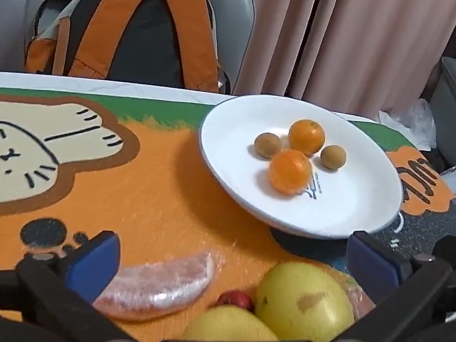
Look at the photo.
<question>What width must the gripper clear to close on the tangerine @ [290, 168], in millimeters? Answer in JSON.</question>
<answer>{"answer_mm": 40}</answer>
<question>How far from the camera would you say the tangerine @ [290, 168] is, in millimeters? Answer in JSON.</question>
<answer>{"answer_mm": 346}</answer>
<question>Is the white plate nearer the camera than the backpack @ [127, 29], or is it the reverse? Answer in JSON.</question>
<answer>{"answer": "white plate"}</answer>
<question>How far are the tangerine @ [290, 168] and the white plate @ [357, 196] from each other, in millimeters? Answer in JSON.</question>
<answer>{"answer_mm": 88}</answer>
